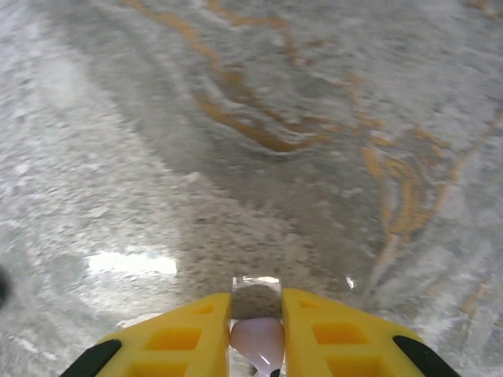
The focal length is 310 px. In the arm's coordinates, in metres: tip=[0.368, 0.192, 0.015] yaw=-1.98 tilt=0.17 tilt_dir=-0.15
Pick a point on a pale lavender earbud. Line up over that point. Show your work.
Pale lavender earbud: pixel (257, 339)
Where the gripper would land: (256, 302)
Gap right in the picture ≈ 0.000 m
Gap up in the picture ≈ -0.005 m
Picture right, in the arm's axes = (cos(yaw), sin(yaw)) = (cos(-1.98), sin(-1.98)) = (-0.398, -0.917)
Picture up, in the arm's axes = (-sin(yaw), cos(yaw)) = (0.917, -0.398)
Move = gap right * picture right + gap up * picture up = 0.000 * (-0.398, -0.917) + (-0.005) * (0.917, -0.398) = (-0.005, 0.002) m
Goal = tip + move = (0.368, 0.192) + (-0.005, 0.002) = (0.363, 0.194) m
Length of the move = sqrt((-0.005)^2 + 0.002^2) = 0.005 m
Lined up already (within 0.02 m)? 0.005 < 0.02, so yes
